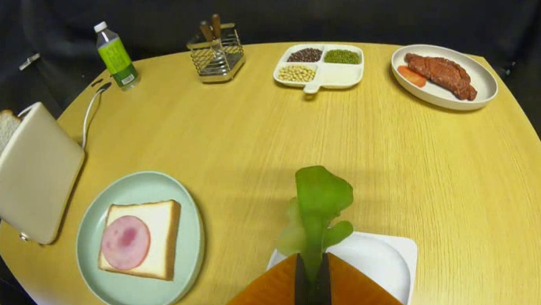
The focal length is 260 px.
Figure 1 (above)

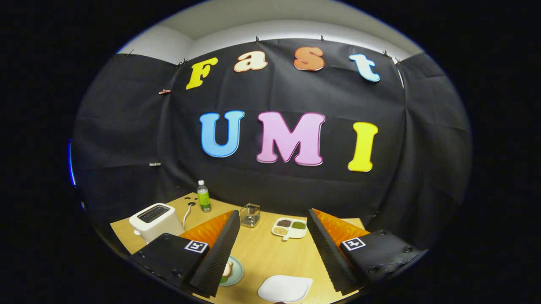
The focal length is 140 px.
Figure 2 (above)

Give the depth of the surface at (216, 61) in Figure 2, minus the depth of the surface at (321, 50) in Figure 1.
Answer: 0.288 m
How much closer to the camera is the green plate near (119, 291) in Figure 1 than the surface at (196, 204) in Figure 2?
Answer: 0.528 m
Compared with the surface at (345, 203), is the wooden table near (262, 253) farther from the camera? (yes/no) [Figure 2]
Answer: No
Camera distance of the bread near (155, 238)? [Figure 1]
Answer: Approximately 0.254 m
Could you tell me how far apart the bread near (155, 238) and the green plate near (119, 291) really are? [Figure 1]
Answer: Approximately 0.100 m
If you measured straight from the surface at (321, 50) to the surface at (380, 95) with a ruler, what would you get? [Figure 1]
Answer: Approximately 0.179 m
